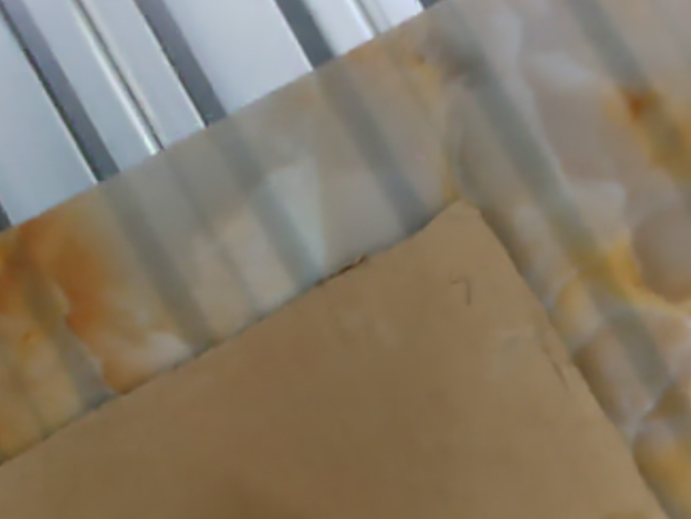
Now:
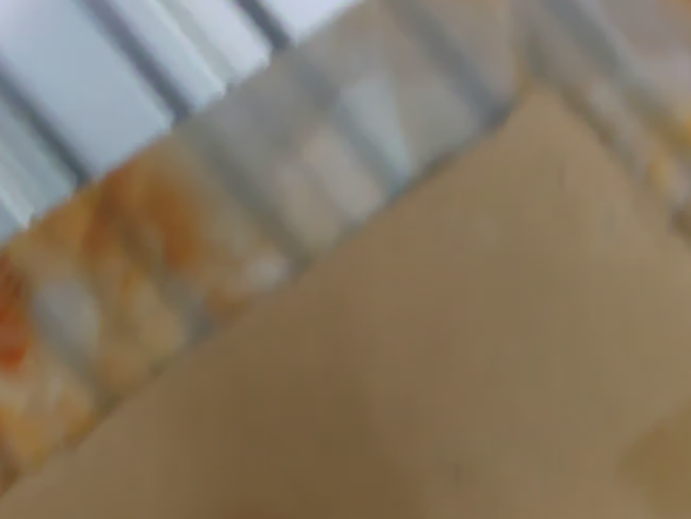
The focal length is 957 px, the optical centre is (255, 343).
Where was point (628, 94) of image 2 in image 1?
[553, 218]
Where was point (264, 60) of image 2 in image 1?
[200, 128]
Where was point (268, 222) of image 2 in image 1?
[176, 298]
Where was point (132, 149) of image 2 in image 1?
[50, 206]
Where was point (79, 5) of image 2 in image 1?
[16, 52]
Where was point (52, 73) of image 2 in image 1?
out of view
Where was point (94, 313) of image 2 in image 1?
out of view
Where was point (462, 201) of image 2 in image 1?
[370, 304]
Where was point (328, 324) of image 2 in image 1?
[219, 410]
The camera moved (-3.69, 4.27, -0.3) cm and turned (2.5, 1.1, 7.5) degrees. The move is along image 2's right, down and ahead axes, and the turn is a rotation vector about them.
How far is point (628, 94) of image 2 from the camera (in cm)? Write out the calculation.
Match in image 1: (553, 218)
Lens distortion: small
With the camera's turn undone = (553, 218) rotated by (-2.5, -1.1, -7.5) degrees = (516, 225)
Parallax in y = 225 - 94 = 131 px
Pixels from centre = 225 - 343 = -118 px
Depth = (focal length * move down - pixels from centre * move ahead) / parallax = (957 * 4.27 - (-118) * (-0.3)) / 131 = (4086.39 - 35.4) / 131 = 4050.99 / 131 = 30.9 cm
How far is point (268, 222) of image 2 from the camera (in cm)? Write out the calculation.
Match in image 1: (176, 298)
Lens distortion: small
With the camera's turn undone = (176, 298) rotated by (-2.5, -1.1, -7.5) degrees = (155, 352)
Parallax in y = 352 - 222 = 130 px
Pixels from centre = 352 - 343 = 9 px
Depth = (focal length * move down - pixels from centre * move ahead) / parallax = (957 * 4.27 - 9 * (-0.3)) / 130 = (4086.39 - (-2.7)) / 130 = 4089.09 / 130 = 31.5 cm
